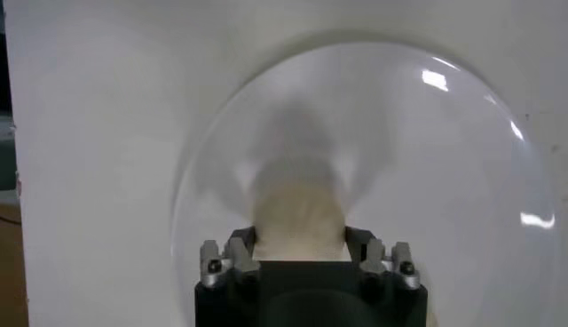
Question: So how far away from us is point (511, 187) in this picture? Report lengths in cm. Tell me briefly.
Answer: Roughly 25.6 centimeters from the viewpoint.

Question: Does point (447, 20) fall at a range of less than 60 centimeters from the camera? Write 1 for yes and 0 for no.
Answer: 1

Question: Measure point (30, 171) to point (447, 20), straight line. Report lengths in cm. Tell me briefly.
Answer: Looks like 37.8 centimeters.

